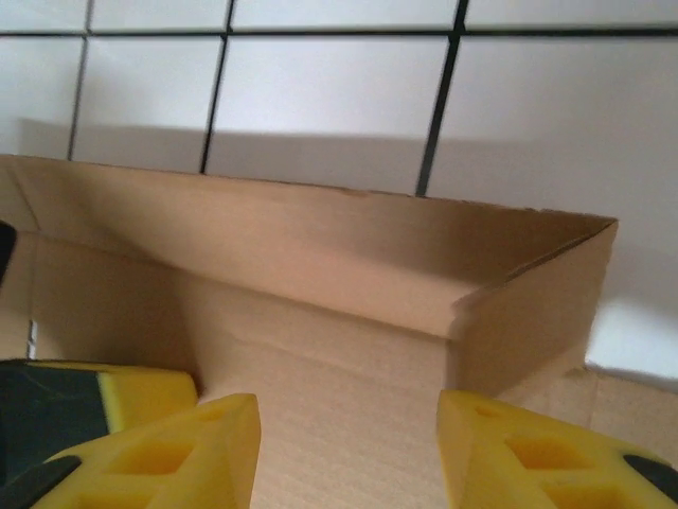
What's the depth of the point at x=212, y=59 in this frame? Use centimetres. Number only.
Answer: 18.3
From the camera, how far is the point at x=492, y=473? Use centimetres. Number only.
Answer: 6.1
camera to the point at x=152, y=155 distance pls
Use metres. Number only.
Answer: 0.200
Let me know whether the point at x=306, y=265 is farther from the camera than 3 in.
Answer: Yes
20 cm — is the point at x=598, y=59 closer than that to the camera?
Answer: Yes
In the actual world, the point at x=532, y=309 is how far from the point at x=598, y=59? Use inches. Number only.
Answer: 2.9
